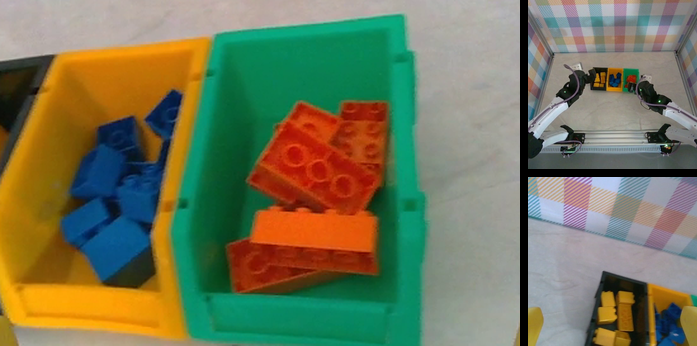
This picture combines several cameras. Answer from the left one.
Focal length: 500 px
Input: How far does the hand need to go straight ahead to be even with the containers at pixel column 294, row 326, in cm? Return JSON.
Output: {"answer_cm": 11.3}
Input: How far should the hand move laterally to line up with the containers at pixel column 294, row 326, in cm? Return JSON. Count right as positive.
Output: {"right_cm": 1.7}
